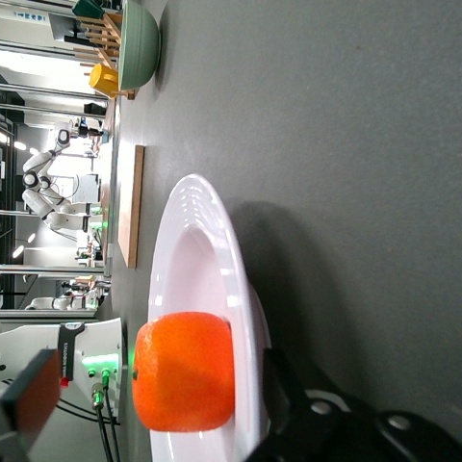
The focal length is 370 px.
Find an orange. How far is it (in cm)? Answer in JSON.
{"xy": [183, 363], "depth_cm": 19.0}
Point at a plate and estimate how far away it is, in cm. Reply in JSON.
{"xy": [198, 274], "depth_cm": 26.8}
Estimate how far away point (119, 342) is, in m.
0.831
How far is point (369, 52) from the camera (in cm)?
12.8
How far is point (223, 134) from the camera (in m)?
0.271
